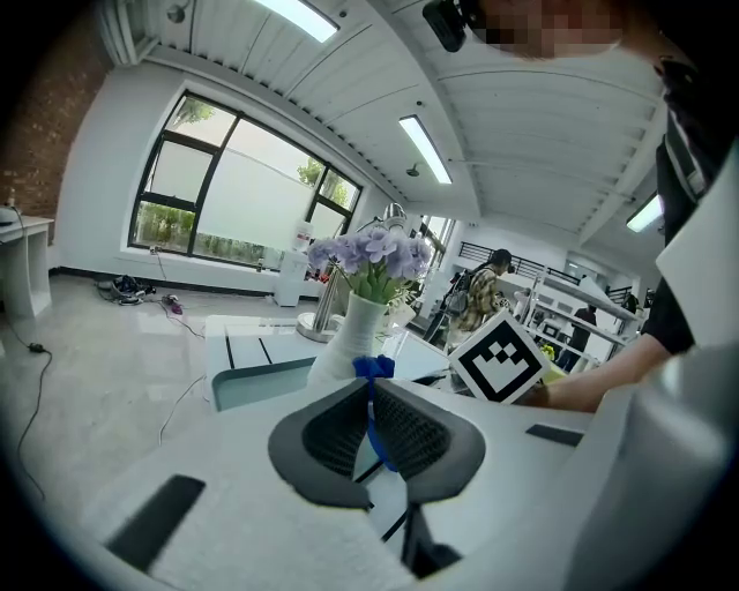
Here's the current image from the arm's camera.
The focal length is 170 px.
- I wonder if the point at 358,192 is further away from the camera than the point at 270,245. Yes or no?
- yes
- Which is farther away in this picture, the point at 299,326 or the point at 244,179?
- the point at 244,179
- Not the pixel distance, the real one: how far is the point at 358,192 from the point at 342,308?
- 2.55 m
